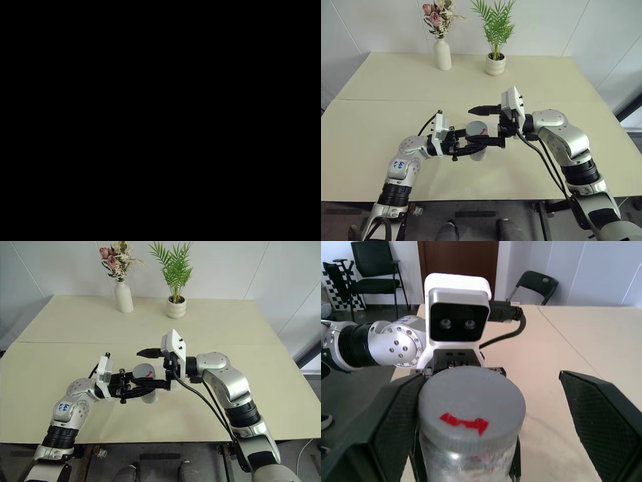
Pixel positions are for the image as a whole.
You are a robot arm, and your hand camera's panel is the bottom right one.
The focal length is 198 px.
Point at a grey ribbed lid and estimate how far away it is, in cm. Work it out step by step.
Location: (471, 415)
Opposite edges: (418, 409), (525, 409)
Span in pixels = 525 − 418 = 107 px
Real span ≈ 4.3 cm
Distance from the camera = focal length × real span ÷ span in pixels = 198 × 4.3 ÷ 107 = 8.0 cm
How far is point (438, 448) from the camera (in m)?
0.08
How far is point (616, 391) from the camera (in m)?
0.07
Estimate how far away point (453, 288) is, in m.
0.13
